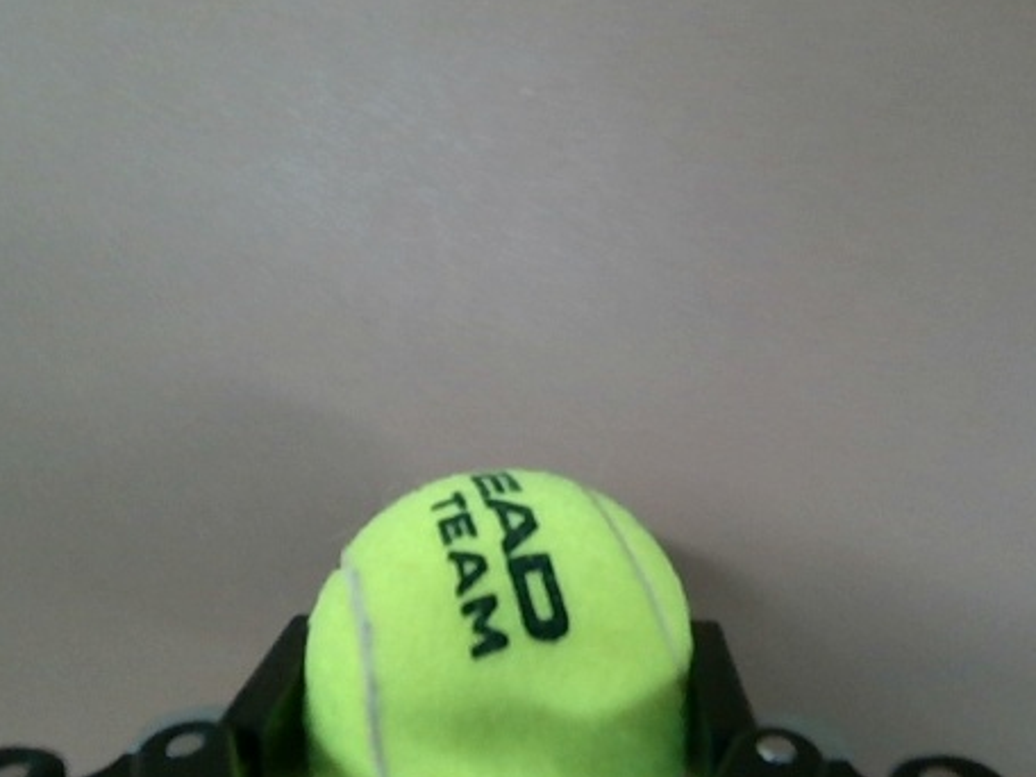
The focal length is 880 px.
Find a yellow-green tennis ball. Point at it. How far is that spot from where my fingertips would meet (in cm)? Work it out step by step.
Where the fingertips would meet: pixel (511, 659), depth ≈ 16.4 cm
Yellow-green tennis ball: pixel (500, 641), depth ≈ 13.4 cm
Ahead = object depth - fingertip depth = 13.4 - 16.4 = -3.0 cm
Right of the fingertips ≈ 0.0 cm
Down from the fingertips ≈ -1.4 cm
Distance = √(ahead² + right² + down²) = √((-3.0)² + 0.0² + (-1.4)²) = 3.3 cm
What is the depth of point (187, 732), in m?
0.12
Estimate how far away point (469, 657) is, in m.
0.13
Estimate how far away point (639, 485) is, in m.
0.23
